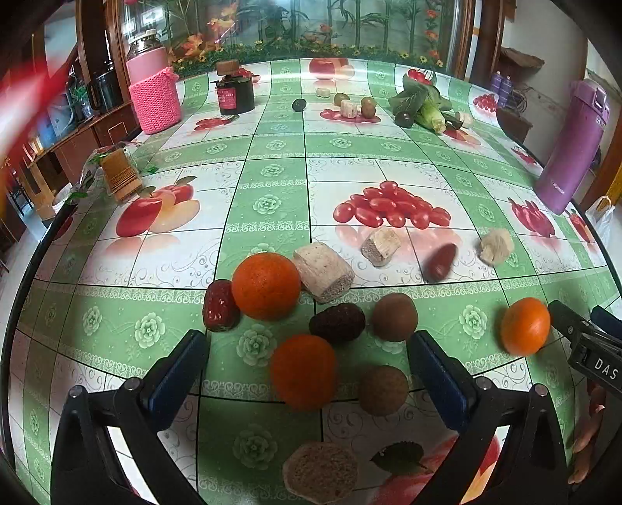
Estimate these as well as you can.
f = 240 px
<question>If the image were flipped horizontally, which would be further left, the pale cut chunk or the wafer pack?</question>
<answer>the pale cut chunk</answer>
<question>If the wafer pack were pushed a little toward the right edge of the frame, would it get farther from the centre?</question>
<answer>no</answer>
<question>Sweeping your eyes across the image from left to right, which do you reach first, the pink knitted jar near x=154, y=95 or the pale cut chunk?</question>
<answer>the pink knitted jar</answer>
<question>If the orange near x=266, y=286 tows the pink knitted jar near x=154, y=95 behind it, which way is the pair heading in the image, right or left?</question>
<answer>right</answer>
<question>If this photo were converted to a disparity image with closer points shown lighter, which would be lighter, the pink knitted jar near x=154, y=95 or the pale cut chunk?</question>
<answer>the pale cut chunk</answer>
